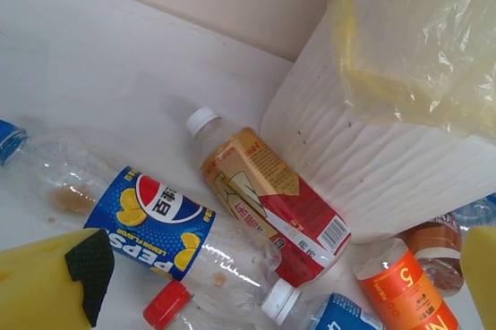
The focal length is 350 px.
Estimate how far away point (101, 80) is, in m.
0.36
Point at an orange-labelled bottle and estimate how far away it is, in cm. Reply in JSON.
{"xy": [405, 290], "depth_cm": 30.9}
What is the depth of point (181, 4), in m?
0.46
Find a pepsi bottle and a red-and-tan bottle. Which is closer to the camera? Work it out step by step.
Pepsi bottle: at (155, 217), depth ~ 24.2 cm
Red-and-tan bottle: at (271, 200), depth ~ 29.4 cm
Depths: 24.2 < 29.4
Answer: pepsi bottle
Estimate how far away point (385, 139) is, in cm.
26.2
